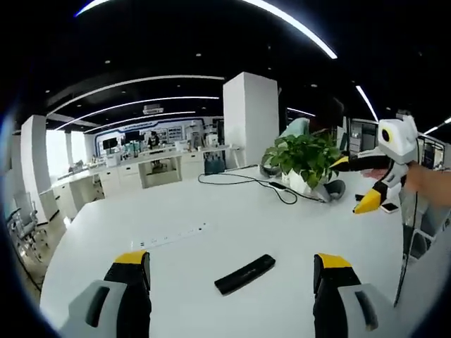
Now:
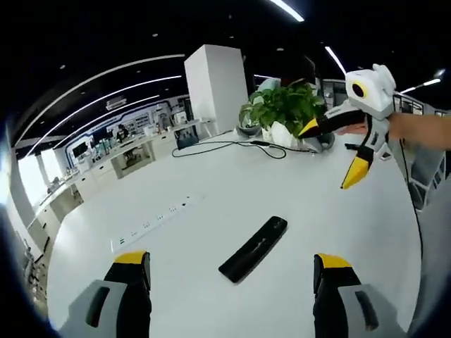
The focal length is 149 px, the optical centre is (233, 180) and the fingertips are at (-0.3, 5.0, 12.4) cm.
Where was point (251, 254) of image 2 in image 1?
[241, 278]
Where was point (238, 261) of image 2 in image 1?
[231, 280]
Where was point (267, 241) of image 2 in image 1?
[256, 271]
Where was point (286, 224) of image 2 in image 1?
[274, 262]
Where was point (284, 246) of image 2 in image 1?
[269, 278]
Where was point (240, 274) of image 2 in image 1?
[229, 289]
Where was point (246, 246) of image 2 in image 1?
[240, 270]
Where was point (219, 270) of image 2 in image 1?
[215, 283]
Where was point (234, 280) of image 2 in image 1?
[223, 292]
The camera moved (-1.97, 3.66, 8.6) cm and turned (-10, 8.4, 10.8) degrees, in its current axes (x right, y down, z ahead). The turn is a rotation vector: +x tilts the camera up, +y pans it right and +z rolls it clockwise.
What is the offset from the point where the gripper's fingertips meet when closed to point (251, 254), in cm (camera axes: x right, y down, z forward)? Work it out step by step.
Match in image 1: (241, 278)
Lens distortion: too large to triangulate
Estimated depth ≈ 21.9 cm
Right of the camera ≈ 2.9 cm
Down from the camera ≈ 12.0 cm
From the fingertips = (right, down, depth) − fingertips = (2.9, 12.0, 21.9) − (-0.3, 5.0, 12.4) = (3.2, 7.0, 9.5) cm
Between the fingers? no
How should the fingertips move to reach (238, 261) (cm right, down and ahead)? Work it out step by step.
Match in image 1: (231, 280)
Lens distortion: too large to triangulate
Estimated depth ≈ 21.0 cm
Right of the camera ≈ 0.8 cm
Down from the camera ≈ 12.8 cm
From the fingertips = (right, down, depth) − fingertips = (0.8, 12.8, 21.0) − (-0.3, 5.0, 12.4) = (1.1, 7.8, 8.6) cm
Between the fingers? no
